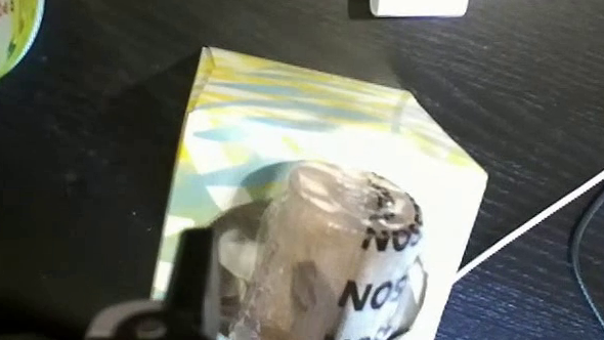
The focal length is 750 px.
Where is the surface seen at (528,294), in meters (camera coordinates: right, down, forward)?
(0.131, 0.072, 0.437)

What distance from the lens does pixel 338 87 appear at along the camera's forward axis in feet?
1.145

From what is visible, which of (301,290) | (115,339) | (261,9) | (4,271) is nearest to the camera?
(115,339)

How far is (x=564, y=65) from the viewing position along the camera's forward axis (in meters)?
0.397

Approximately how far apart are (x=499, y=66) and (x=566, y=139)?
0.190 feet

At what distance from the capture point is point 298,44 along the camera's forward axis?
0.380 metres

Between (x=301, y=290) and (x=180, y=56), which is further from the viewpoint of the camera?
(x=180, y=56)

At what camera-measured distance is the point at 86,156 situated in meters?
0.387

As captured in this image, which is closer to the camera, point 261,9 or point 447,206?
point 447,206

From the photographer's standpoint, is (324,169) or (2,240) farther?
(2,240)

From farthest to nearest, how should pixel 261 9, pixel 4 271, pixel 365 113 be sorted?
1. pixel 4 271
2. pixel 261 9
3. pixel 365 113

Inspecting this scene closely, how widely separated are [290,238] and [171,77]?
17.2cm

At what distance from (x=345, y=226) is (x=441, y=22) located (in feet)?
0.634

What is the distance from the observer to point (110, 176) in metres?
0.391

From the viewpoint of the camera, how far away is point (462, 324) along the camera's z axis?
1.438 feet

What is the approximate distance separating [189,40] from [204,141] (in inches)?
5.15

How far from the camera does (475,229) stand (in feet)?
1.382

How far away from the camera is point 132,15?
0.368m

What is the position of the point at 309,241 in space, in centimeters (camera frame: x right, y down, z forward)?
(0.2, 2.2, 23.0)

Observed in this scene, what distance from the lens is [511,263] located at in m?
0.429

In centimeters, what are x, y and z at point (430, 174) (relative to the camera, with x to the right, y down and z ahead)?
(4.5, 0.2, 26.7)

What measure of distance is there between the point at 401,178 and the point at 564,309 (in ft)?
0.744

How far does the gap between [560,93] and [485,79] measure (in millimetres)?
42
